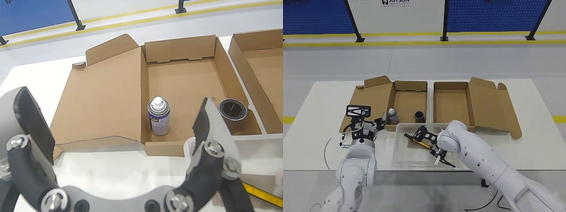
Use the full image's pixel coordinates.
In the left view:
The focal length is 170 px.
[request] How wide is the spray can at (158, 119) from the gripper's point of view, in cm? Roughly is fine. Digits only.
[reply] 4
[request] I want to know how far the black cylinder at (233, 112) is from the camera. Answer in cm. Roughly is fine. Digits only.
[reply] 33
